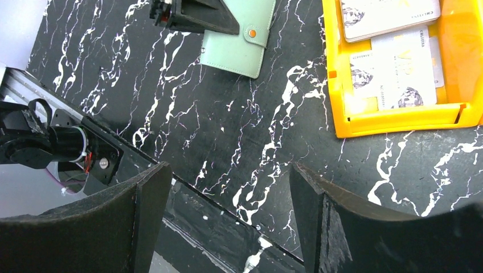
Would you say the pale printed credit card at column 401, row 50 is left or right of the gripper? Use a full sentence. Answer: To line up with the pale printed credit card at column 401, row 50, the gripper must shift right.
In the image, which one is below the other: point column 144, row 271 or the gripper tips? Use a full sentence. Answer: Point column 144, row 271 appears below the gripper tips in the image.
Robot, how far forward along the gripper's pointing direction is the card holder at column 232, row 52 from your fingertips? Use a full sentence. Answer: Looking down the gripper's axis, the fingertips are behind the card holder by 19.8 centimeters.
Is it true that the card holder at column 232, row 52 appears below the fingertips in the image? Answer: No.
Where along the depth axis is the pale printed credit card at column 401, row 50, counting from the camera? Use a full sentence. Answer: The photo places the pale printed credit card at column 401, row 50 at a depth of 26.6 centimeters.
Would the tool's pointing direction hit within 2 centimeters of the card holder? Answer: No
